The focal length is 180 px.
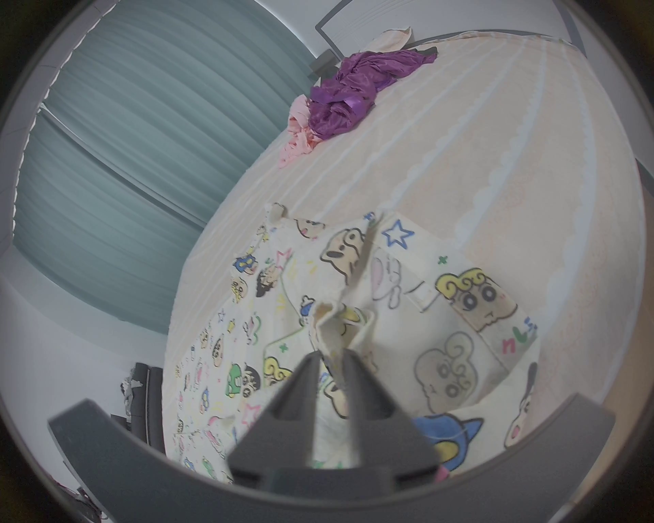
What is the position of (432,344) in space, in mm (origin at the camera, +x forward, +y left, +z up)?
(91, -64, -49)

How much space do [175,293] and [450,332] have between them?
228.2 centimetres

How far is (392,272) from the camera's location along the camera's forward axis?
0.13 metres

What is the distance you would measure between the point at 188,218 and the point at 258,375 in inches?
64.93

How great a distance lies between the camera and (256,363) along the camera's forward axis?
0.16 m

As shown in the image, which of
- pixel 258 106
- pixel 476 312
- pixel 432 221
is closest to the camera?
pixel 476 312

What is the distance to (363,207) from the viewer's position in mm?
185

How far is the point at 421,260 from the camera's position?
0.386 feet

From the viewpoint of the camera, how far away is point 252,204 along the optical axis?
1.570ft

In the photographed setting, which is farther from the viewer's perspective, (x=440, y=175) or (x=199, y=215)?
(x=199, y=215)

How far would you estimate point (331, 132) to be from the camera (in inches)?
13.06

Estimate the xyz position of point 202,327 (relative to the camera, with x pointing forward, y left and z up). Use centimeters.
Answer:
(33.6, 28.3, -14.8)

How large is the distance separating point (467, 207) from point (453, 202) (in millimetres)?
13

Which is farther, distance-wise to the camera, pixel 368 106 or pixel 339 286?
pixel 368 106

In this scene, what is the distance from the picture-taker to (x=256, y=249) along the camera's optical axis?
301mm

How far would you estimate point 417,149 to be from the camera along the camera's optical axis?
0.570 feet

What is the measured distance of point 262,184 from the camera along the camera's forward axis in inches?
20.28

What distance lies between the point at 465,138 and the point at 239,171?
157.3 centimetres

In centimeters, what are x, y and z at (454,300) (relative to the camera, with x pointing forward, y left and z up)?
(9.2, -7.8, -2.4)

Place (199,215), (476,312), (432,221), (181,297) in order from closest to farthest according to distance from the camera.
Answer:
(476,312)
(432,221)
(181,297)
(199,215)

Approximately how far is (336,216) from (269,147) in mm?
1012

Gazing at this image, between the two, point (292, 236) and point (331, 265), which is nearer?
point (331, 265)

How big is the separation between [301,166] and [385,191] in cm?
26.8
